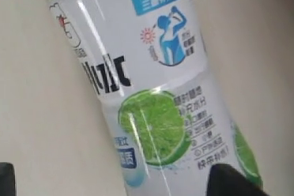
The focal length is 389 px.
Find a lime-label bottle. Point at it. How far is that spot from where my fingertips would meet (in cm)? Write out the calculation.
Where the fingertips would meet: pixel (114, 193), depth ~ 12.0 cm
Lime-label bottle: pixel (151, 107), depth ~ 17.5 cm
Ahead = object depth - fingertip depth = 17.5 - 12.0 = 5.5 cm
Right of the fingertips ~ 1.7 cm
Down from the fingertips ~ -2.3 cm
Distance = sqrt(ahead**2 + right**2 + down**2) = sqrt(5.5**2 + 1.7**2 + (-2.3)**2) = 6.2 cm
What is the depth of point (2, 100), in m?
0.22
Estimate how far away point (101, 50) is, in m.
0.17
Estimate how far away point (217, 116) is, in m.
0.18
